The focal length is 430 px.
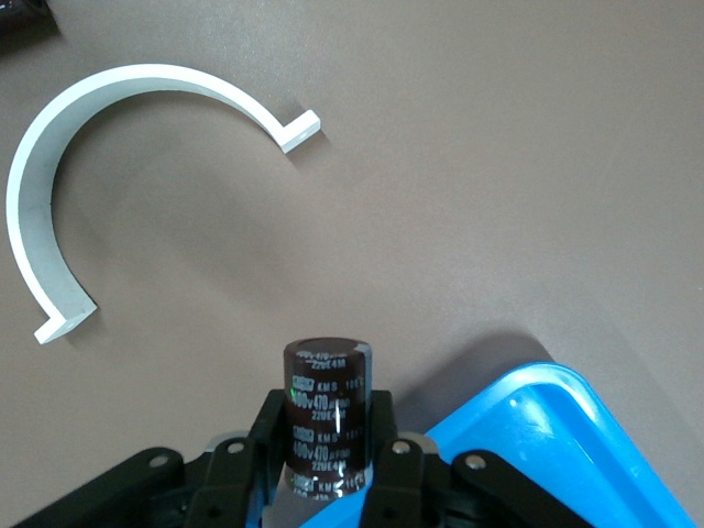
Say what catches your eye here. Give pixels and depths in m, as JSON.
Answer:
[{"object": "electrolytic capacitor", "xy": [326, 386], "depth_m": 0.127}]

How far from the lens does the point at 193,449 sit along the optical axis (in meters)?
0.278

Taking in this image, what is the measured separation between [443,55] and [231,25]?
120 millimetres

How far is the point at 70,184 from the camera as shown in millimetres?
245

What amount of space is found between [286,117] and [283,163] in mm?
26

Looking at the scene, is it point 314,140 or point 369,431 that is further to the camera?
point 314,140

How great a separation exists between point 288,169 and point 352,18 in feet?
0.300

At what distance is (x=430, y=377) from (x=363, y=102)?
0.573 ft

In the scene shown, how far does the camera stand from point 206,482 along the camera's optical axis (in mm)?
97

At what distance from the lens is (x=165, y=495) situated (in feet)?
0.345

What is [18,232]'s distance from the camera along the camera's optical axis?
226 mm

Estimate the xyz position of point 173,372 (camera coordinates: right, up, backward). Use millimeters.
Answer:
(-115, -65, -268)

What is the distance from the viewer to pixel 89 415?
27.0 centimetres

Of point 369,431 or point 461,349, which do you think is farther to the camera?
point 461,349

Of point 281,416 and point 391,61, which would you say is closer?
point 281,416

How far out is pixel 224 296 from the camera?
0.261 m

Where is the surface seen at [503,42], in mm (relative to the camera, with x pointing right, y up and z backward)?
(85, 130, -243)

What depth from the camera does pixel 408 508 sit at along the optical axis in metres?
0.087
